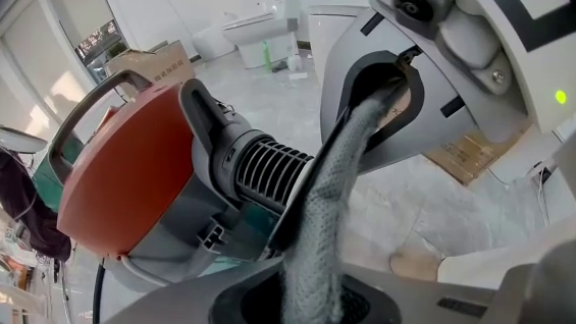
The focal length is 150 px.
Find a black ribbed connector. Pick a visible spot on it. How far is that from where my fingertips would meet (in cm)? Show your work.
Where the fingertips would meet: pixel (309, 252), depth ≈ 11.0 cm
Black ribbed connector: pixel (269, 168), depth ≈ 9.1 cm
Forward = object depth − fingertip depth = 9.1 − 11.0 = -1.9 cm
Right of the fingertips ≈ -2.6 cm
Down from the fingertips ≈ -6.1 cm
Total distance = √(forward² + right² + down²) = √((-1.9)² + (-2.6)² + (-6.1)²) = 6.9 cm
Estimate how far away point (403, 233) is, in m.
0.42
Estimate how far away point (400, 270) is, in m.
0.36
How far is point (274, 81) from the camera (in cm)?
100.9
